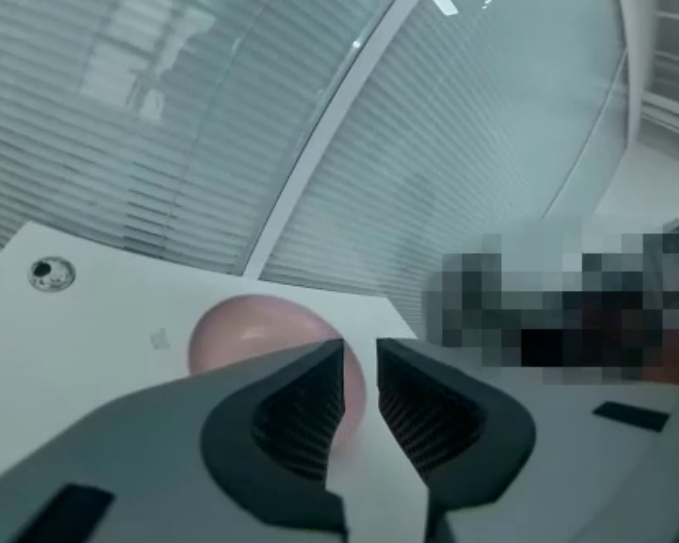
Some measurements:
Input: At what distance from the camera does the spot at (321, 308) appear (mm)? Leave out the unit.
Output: 514
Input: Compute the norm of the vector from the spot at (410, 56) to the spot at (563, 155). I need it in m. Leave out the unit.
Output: 0.855
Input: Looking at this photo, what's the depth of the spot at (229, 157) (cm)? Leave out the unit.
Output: 34.2
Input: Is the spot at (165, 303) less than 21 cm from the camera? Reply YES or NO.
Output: NO
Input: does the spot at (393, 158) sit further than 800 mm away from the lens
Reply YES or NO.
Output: NO
